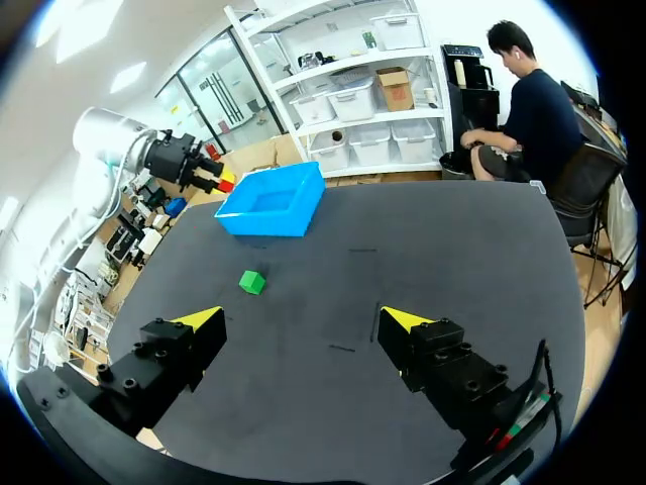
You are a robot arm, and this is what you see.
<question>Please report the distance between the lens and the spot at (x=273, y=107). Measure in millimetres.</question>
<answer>Close to 3013 millimetres.</answer>
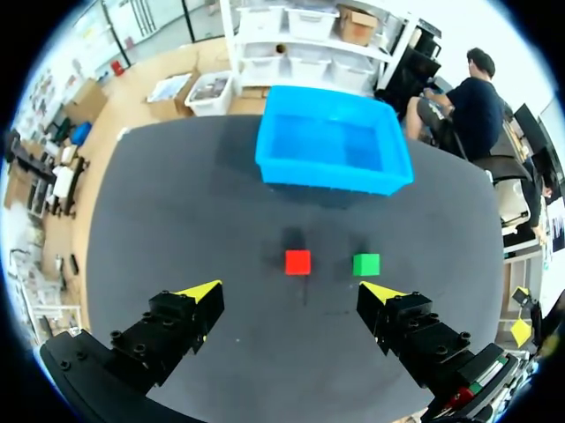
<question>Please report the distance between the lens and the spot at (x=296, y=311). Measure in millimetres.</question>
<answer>Close to 240 millimetres.</answer>
